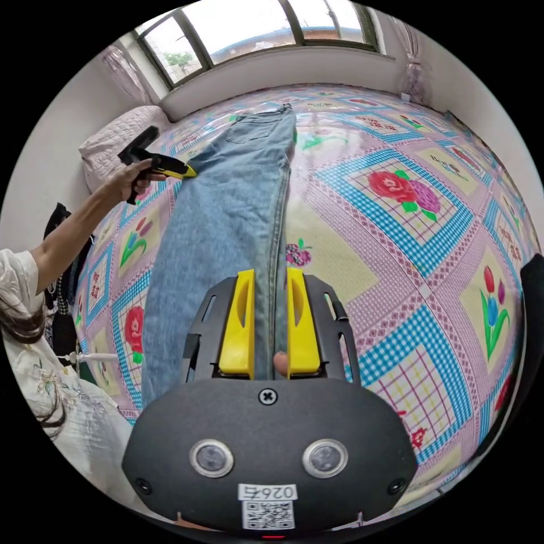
How much extra distance from the camera does the spot at pixel [329, 211] have compared with the spot at pixel [264, 294]?
The spot at pixel [329, 211] sits 3.2 centimetres further back.

depth from camera for the spot at pixel [170, 329]
Depth: 17.4 centimetres.

Straight-line distance, the spot at pixel [154, 323] to the spot at pixel [174, 189]?
~33.1 centimetres

Measure the spot at pixel [165, 309] to the spot at pixel [264, 294], straight line.
Straight line: 14.4 centimetres.

Is it the spot at pixel [165, 309] or the spot at pixel [192, 193] that's farther from the camera?
The spot at pixel [192, 193] lies farther out.

So how far away from us is the spot at pixel [174, 189] in this picture?
Looks like 32.3 centimetres.

Tell me the distance from the camera to the spot at pixel [154, 323].
Estimated at 18.0 centimetres.

